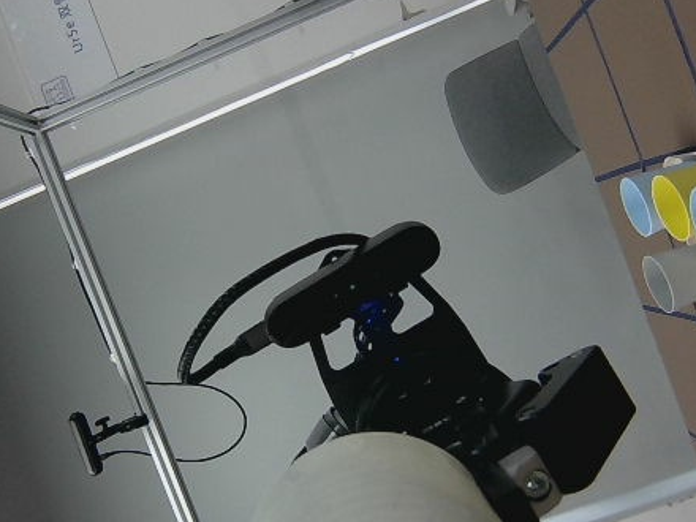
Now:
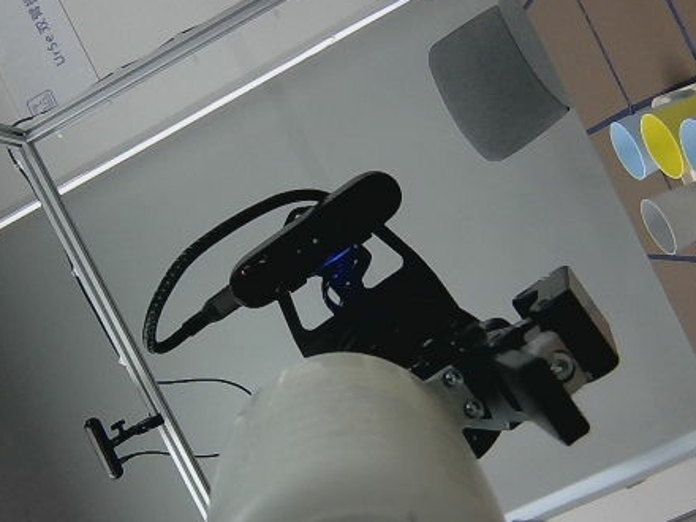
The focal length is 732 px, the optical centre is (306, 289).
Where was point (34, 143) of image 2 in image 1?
[47, 132]
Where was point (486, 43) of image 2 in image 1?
[503, 76]
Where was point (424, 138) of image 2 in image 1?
[433, 163]
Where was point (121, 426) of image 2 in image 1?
[105, 422]
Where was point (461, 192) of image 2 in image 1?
[463, 219]
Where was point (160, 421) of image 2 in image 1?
[145, 422]
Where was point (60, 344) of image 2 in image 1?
[50, 329]
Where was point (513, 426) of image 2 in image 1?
moved
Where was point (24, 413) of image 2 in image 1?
[6, 395]
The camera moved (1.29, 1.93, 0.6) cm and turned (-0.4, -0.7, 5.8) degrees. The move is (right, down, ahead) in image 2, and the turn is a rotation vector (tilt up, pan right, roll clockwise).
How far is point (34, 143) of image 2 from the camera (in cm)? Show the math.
In image 1: (47, 132)
Lens distortion: small
With the camera's turn undone = (47, 132) rotated by (0.4, 0.7, -5.8) degrees = (42, 154)
Disparity in y = 154 − 143 = 11 px
Pixels from centre = 154 − 289 = -135 px
Depth = (focal length × move down − pixels from centre × move ahead) / disparity = (732 × 1.93 − (-135) × 0.6) / 11 = (1412.76 − (-81)) / 11 = 1493.76 / 11 = 135.8 cm
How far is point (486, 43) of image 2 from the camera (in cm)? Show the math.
In image 1: (503, 76)
Lens distortion: small
With the camera's turn undone = (503, 76) rotated by (0.4, 0.7, -5.8) degrees = (490, 50)
Disparity in y = 50 − 43 = 7 px, too small to triangulate
Estimated depth ≈ 201.7 cm
